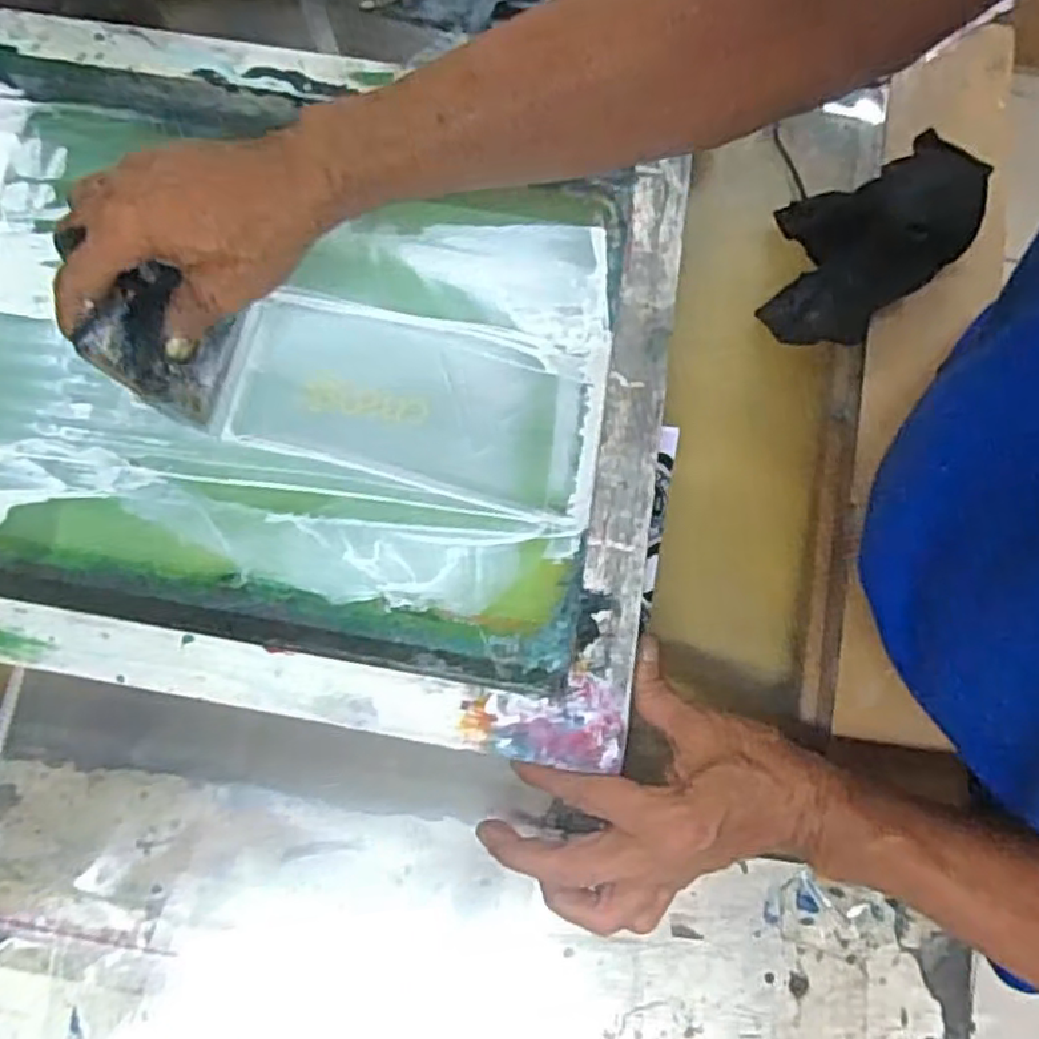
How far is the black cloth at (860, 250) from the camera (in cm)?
51.3
